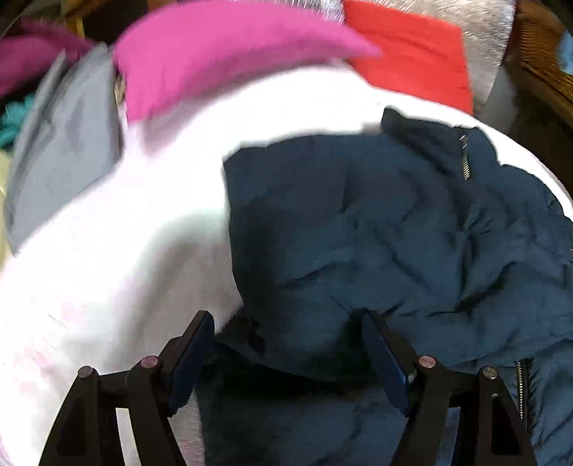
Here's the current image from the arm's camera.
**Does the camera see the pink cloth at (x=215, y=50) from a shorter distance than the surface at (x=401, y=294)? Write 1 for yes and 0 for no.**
0

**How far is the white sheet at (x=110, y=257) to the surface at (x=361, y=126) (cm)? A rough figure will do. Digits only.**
35

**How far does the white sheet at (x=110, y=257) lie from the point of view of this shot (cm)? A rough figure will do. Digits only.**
19

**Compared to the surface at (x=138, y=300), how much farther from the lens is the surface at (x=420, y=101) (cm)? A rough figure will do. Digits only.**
28

